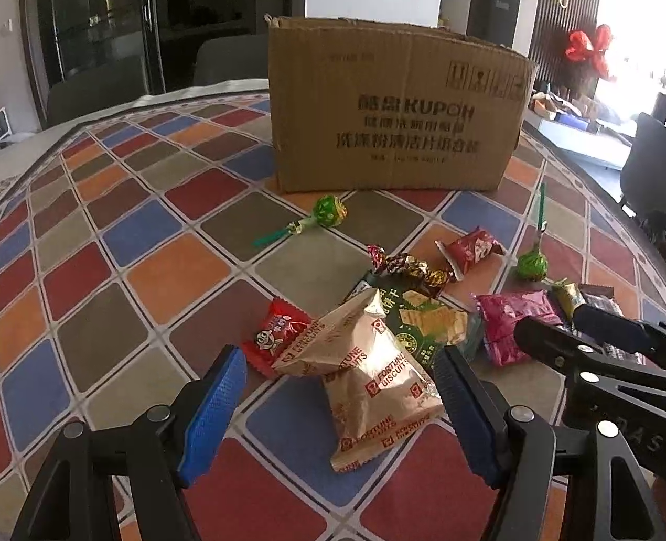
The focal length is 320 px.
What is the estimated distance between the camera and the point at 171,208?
27.3 centimetres

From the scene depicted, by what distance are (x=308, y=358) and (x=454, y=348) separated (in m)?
0.07

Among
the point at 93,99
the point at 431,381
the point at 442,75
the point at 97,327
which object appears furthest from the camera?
the point at 93,99

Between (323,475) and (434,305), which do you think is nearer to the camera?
(323,475)

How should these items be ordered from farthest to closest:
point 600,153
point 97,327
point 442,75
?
1. point 600,153
2. point 442,75
3. point 97,327

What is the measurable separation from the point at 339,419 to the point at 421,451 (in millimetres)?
50

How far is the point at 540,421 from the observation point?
0.07 m

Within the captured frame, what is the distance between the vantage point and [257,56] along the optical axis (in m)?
0.61

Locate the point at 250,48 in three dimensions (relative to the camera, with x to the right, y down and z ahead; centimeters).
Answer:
(-19.5, -51.5, 60.4)

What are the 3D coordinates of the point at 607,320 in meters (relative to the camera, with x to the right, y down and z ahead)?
(0.161, 0.030, 0.137)

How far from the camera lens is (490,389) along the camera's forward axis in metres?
0.09

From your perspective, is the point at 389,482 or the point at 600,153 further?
the point at 600,153

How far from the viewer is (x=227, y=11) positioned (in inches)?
91.25

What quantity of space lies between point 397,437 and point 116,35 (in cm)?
189.8

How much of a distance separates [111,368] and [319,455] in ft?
0.45

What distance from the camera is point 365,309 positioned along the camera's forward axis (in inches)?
6.10

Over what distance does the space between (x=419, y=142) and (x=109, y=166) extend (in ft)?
1.28

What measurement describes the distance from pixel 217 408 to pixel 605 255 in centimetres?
36.4

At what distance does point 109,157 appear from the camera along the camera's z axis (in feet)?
1.20

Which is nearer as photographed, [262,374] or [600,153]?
[262,374]

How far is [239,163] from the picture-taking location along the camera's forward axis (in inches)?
13.00

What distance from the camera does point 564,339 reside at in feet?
0.37

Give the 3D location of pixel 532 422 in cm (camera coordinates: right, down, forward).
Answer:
(5.2, 4.0, 6.5)
